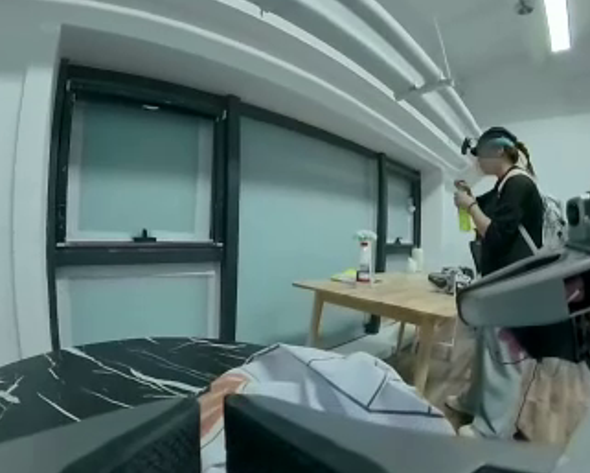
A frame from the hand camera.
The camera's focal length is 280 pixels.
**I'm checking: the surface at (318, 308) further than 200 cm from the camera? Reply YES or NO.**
NO

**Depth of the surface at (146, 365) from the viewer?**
Around 47 cm

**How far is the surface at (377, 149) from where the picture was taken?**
Around 255 cm

